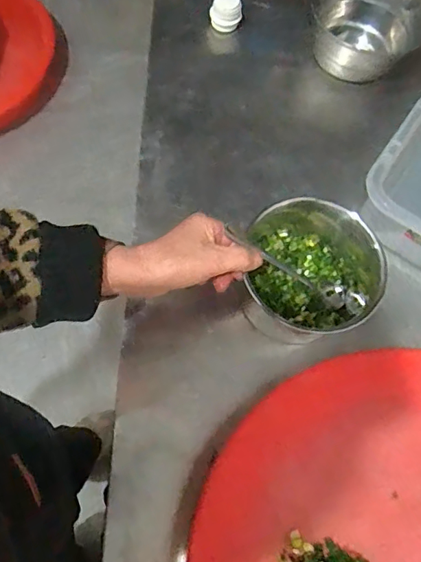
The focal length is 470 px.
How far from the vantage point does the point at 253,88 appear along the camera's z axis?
25.05 inches

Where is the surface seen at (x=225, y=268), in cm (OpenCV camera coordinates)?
(1.3, -1.2, 41.9)

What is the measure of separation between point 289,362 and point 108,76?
4.385 ft

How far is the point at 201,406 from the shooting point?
1.631 feet

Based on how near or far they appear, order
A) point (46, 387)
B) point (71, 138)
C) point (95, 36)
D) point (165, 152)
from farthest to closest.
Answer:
point (95, 36) > point (71, 138) > point (46, 387) > point (165, 152)

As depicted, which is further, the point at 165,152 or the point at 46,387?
the point at 46,387

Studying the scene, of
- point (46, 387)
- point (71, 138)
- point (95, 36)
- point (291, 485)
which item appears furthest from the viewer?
point (95, 36)

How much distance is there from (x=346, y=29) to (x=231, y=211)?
1.070 feet

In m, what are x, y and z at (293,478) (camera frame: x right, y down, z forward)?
(0.071, 0.170, 0.440)

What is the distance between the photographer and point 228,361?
51.5 cm

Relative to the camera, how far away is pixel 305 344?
1.700 ft

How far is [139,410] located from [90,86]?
4.266ft

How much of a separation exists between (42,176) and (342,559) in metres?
1.21

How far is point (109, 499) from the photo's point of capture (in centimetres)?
46.2

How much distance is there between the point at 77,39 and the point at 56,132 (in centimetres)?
44.7

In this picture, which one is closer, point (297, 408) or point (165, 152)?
point (297, 408)

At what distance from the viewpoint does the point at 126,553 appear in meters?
0.45

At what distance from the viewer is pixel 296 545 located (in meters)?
0.42

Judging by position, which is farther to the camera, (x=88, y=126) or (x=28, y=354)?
(x=88, y=126)

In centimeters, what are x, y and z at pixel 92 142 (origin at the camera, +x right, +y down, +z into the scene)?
(-36.1, -42.3, 137.3)

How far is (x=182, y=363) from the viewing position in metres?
0.51

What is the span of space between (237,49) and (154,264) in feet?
1.37

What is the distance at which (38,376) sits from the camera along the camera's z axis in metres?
1.22
